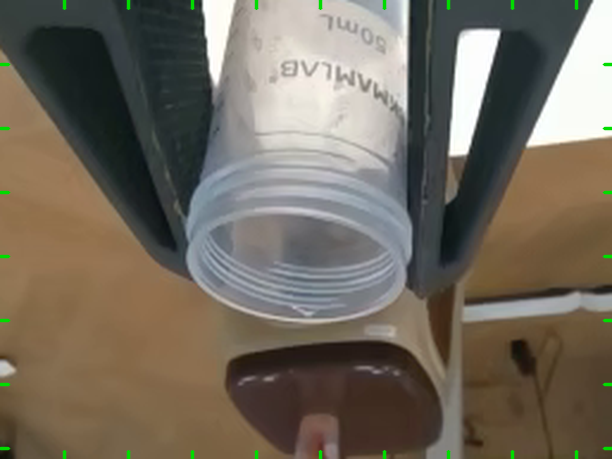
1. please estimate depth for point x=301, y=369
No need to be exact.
1.0 m.
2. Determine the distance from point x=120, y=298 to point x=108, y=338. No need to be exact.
0.2 m.
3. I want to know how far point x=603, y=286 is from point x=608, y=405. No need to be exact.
0.5 m.
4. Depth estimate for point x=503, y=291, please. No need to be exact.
1.6 m.
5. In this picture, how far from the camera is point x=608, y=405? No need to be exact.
2.0 m.
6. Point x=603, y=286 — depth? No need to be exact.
1.6 m.
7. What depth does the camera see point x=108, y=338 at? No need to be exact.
1.9 m.
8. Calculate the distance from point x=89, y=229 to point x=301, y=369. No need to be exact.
0.7 m.
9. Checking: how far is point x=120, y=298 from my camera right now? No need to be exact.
1.8 m.
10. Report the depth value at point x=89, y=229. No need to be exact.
1.6 m.
